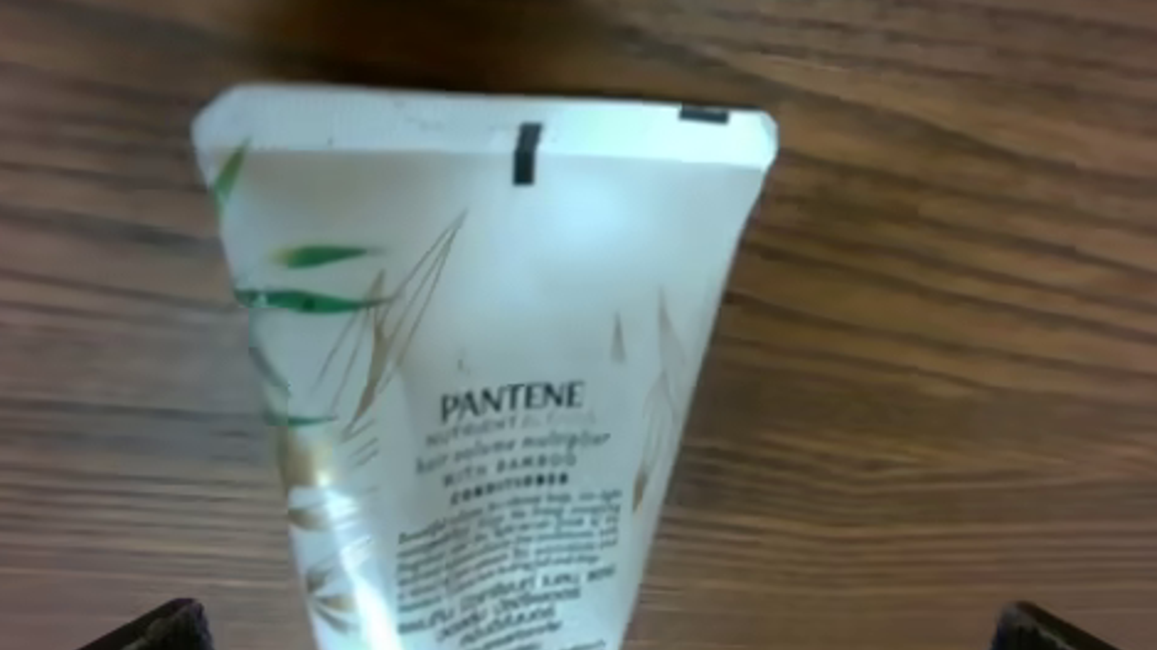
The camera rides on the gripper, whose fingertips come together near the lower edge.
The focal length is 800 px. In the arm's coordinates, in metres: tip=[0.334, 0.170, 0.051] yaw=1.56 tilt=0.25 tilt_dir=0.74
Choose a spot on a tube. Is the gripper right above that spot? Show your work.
Tube: pixel (481, 407)
Going straight down, the gripper lands at: (562, 472)
Offset right in the image ~ -0.011 m
Offset up in the image ~ 0.014 m
Image right, in the arm's axes = (cos(yaw), sin(yaw)) = (cos(1.56), sin(1.56)) = (0.011, 1.000)
Image up, in the arm's axes = (-sin(yaw), cos(yaw)) = (-1.000, 0.011)
Move = offset right * image right + offset up * image up = -0.011 * (0.011, 1.000) + 0.014 * (-1.000, 0.011) = (-0.014, -0.011) m
New position = tip + move = (0.334, 0.170) + (-0.014, -0.011) = (0.320, 0.159) m
Length of the move = sqrt((-0.014)**2 + (-0.011)**2) = 0.018 m
Lined up (within 0.02 m)? 0.018 < 0.02, so yes
